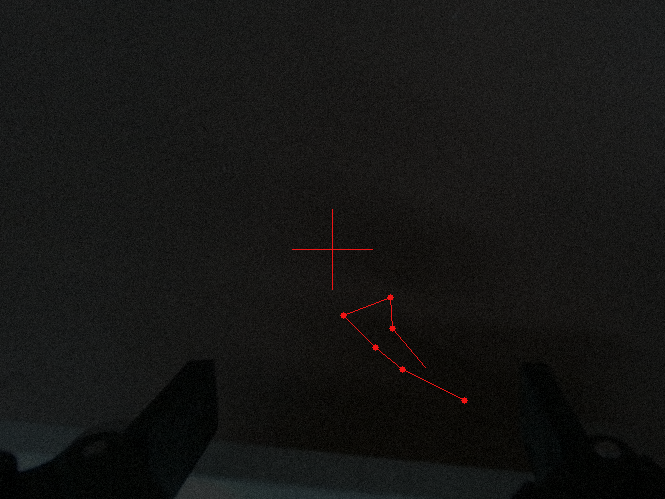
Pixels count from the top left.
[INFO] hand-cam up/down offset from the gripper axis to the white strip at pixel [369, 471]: down 2.0 centimetres
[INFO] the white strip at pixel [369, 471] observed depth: 15.6 centimetres
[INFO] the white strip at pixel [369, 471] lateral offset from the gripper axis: right 0.1 centimetres
